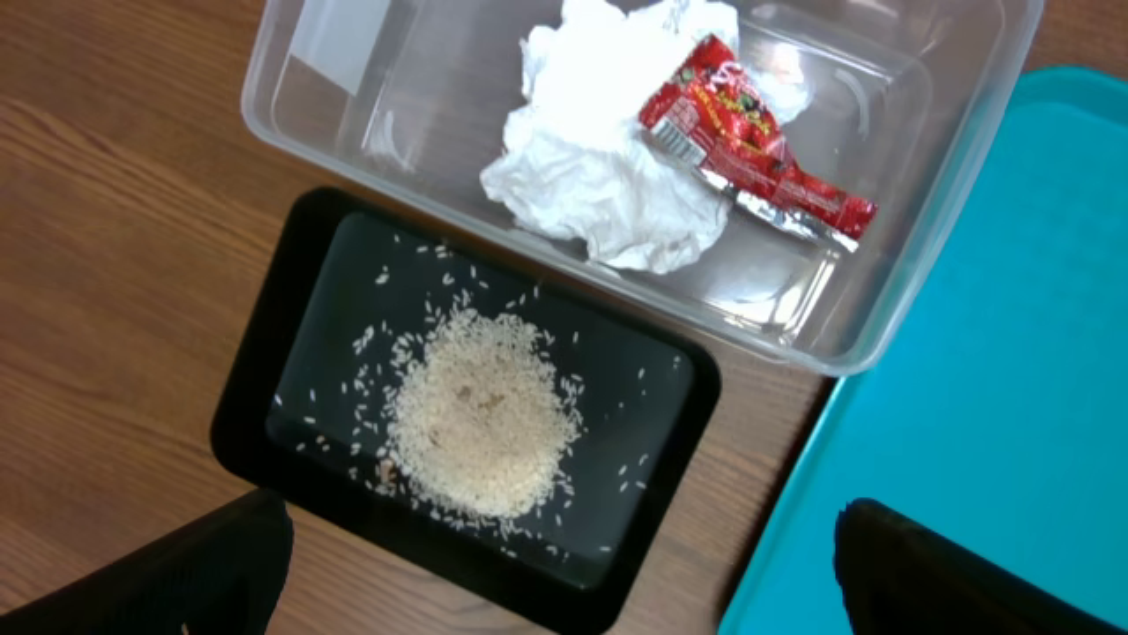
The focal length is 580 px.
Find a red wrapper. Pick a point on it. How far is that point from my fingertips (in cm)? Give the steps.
Where the fingertips would meet: pixel (560, 523), depth ≈ 9.5 cm
Red wrapper: pixel (707, 117), depth ≈ 31.3 cm
Ahead = object depth - fingertip depth = 31.3 - 9.5 = 21.8 cm
Right of the fingertips ≈ 7.8 cm
Down from the fingertips ≈ -14.5 cm
Distance = √(ahead² + right² + down²) = √(21.8² + 7.8² + (-14.5)²) = 27.3 cm
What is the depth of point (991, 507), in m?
0.334
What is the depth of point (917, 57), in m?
0.324
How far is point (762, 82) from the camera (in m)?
0.322
